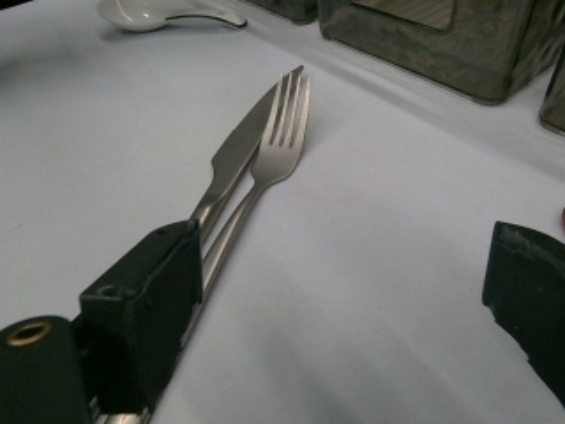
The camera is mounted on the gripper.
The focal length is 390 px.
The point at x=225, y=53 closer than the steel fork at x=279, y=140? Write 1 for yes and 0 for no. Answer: 0
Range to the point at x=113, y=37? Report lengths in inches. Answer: It's about 14.0 inches away.
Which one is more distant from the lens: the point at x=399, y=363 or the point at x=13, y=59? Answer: The point at x=13, y=59, it's more distant.
